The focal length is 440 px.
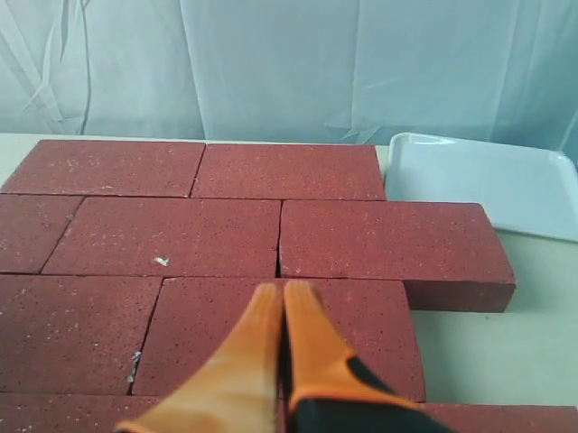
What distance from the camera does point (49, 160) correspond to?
0.594 metres

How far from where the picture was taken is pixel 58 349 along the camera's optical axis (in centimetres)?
38.9

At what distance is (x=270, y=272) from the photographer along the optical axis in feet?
1.473

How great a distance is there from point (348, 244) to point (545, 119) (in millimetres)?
433

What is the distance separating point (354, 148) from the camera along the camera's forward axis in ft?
2.003

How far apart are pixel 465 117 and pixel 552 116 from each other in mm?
128

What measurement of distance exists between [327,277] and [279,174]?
17.2 centimetres

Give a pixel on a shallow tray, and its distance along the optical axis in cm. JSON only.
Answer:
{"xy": [488, 180], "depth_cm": 63.6}

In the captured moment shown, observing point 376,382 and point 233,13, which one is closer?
point 376,382

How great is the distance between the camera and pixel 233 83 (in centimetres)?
69.3

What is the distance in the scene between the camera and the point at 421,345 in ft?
1.453

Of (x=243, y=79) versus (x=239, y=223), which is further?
(x=243, y=79)

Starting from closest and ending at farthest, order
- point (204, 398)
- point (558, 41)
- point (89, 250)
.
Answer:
point (204, 398)
point (89, 250)
point (558, 41)

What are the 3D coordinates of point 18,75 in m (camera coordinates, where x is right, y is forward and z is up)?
(-0.426, 0.712, 0.194)

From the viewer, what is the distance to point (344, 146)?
0.614 metres

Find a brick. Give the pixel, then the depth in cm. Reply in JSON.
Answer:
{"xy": [361, 334], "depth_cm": 39.6}

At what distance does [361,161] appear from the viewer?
1.928 feet

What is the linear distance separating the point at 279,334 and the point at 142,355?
0.334m

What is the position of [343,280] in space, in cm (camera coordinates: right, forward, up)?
(5.5, 44.0, -8.2)
